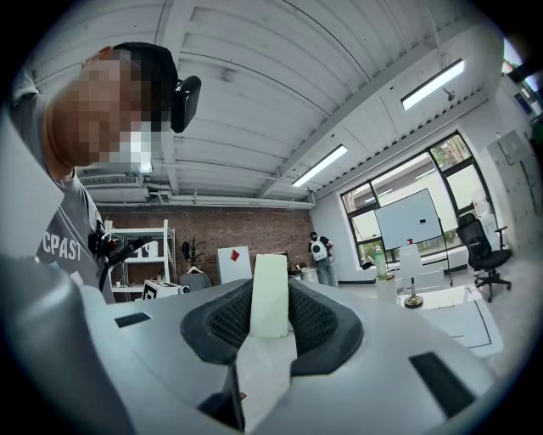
### Find the depth of the spot at pixel column 383, row 255.
65 centimetres.

### what's the real distance the spot at pixel column 159, row 214 to the spot at pixel column 383, row 255
329 centimetres.

### Camera-wise, the spot at pixel column 179, row 213 or the spot at pixel column 340, row 182, which is closer?
The spot at pixel column 179, row 213.

### Is the spot at pixel column 277, row 158 set back farther from the camera than the spot at pixel column 225, row 228?
No.

